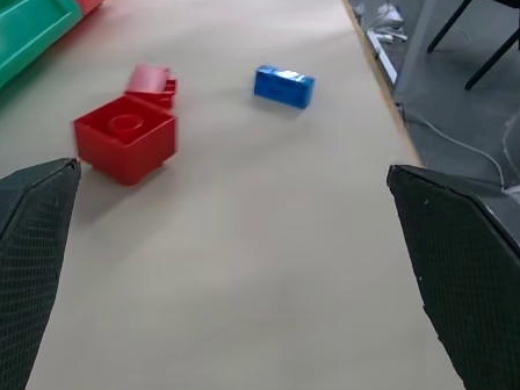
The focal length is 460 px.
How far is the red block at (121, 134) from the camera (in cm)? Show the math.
Actual size ≈ 3.9 cm
Endpoints: (87, 114), (164, 159)
Size in pixels = sqrt((164 - 87)^2 + (159 - 114)^2) = 89 px
Distance from the camera = focal length * actual size / size in pixels = 460 * 3.9 / 89 = 20.2 cm
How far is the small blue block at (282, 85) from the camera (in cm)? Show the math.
Actual size ≈ 3.3 cm
Endpoints: (255, 78), (311, 94)
Size in pixels = sqrt((311 - 255)^2 + (94 - 78)^2) = 58 px
Distance from the camera = focal length * actual size / size in pixels = 460 * 3.3 / 58 = 26.2 cm
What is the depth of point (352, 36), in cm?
34.1
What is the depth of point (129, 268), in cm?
15.7
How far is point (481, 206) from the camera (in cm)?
7.3
